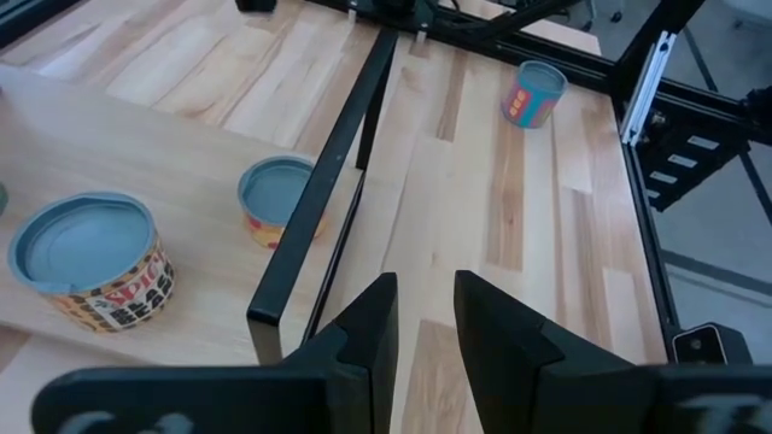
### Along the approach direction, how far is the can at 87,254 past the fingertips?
About 9.3 cm

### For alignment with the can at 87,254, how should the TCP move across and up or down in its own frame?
Left by 17.4 cm, then down by 3.3 cm

